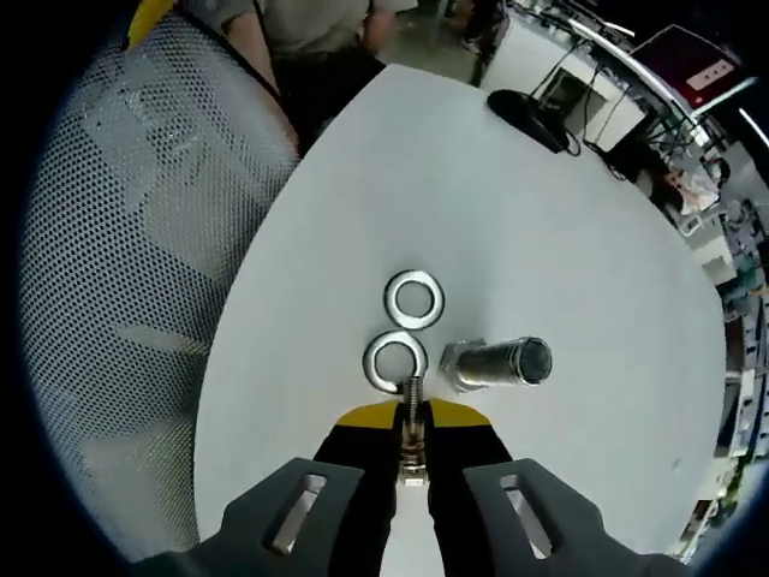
Would you mind estimating how wide the washer at <421, 277> is? In inches, please.
Answer:
1.4
What's the depth to the washer at <421, 277>? In inches, please.
Answer:
6.1
